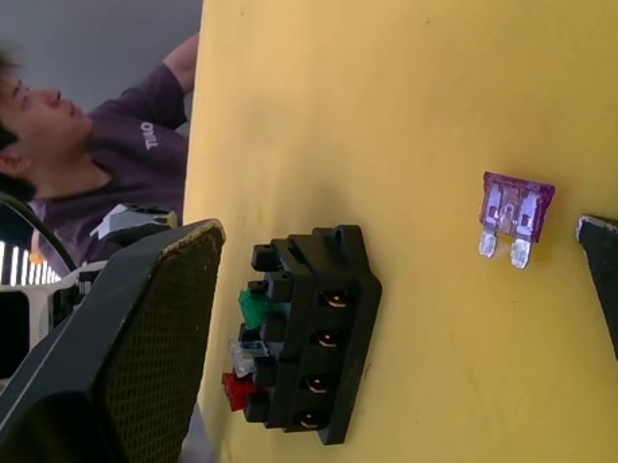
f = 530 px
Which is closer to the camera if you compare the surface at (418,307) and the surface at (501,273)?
The surface at (501,273)
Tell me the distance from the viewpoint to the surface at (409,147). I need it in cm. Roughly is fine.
15 centimetres
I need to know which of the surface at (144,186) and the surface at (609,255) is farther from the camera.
The surface at (144,186)
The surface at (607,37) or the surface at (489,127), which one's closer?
The surface at (607,37)
